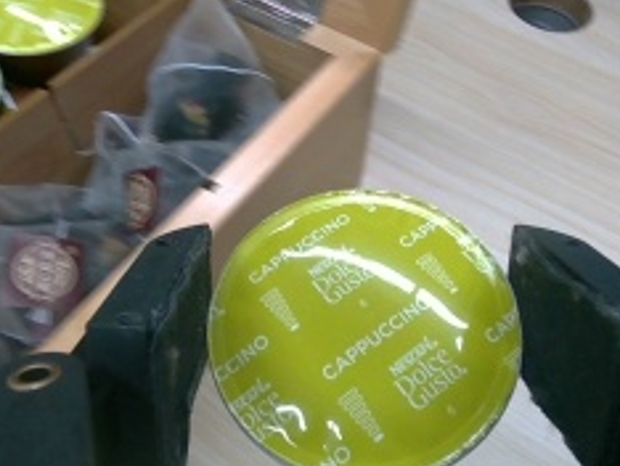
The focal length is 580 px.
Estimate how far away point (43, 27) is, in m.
0.21
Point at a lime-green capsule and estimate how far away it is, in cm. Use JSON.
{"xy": [364, 337], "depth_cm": 8.7}
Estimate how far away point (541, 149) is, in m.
0.28
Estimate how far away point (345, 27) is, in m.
0.21
